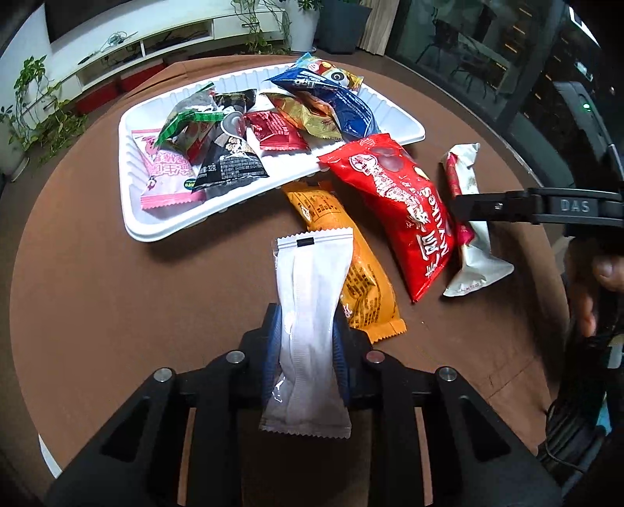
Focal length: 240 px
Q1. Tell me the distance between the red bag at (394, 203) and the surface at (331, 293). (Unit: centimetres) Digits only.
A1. 6.7

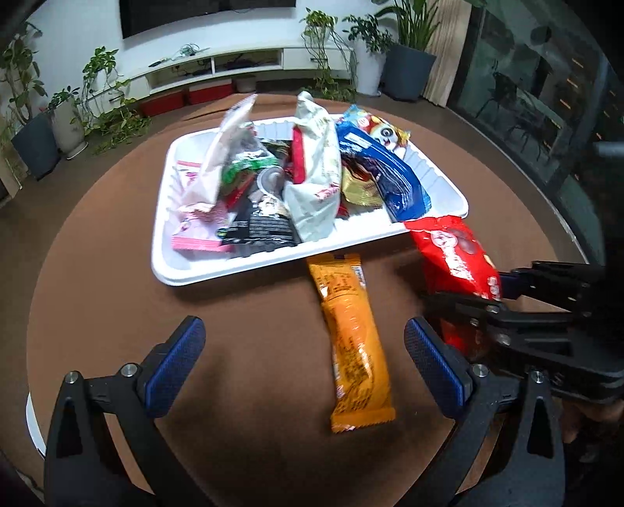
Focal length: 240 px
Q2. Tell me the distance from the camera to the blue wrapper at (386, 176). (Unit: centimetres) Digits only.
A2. 18.5

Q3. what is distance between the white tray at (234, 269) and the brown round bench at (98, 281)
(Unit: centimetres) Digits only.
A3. 12.8

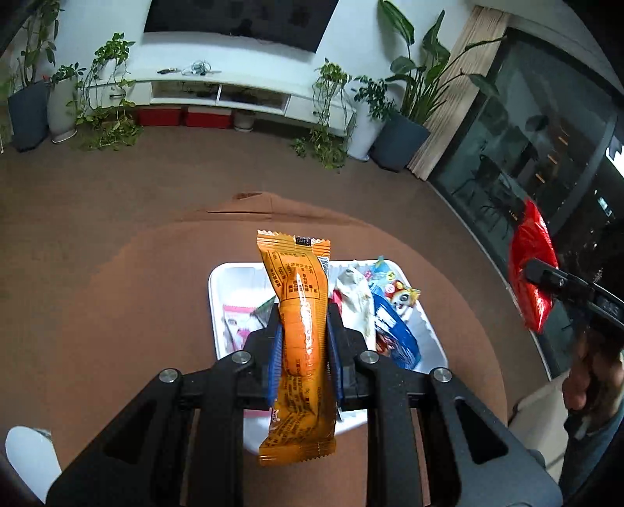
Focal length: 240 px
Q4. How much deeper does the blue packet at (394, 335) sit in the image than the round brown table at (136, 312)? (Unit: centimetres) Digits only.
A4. 5.7

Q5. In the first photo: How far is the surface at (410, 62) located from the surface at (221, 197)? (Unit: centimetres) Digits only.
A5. 269.4

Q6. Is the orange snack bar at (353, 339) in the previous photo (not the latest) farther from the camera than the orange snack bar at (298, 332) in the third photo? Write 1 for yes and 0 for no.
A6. 1

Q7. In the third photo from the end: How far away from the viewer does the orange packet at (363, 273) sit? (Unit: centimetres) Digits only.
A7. 12.5

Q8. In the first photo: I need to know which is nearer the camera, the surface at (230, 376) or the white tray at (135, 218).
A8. surface at (230, 376)

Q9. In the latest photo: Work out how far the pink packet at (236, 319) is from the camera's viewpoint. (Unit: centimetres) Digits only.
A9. 19.0

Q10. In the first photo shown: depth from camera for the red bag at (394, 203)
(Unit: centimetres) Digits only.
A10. 13.1

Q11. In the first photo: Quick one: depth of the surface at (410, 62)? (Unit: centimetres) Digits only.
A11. 170.2

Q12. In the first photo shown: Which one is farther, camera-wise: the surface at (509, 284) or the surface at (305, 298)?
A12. surface at (509, 284)

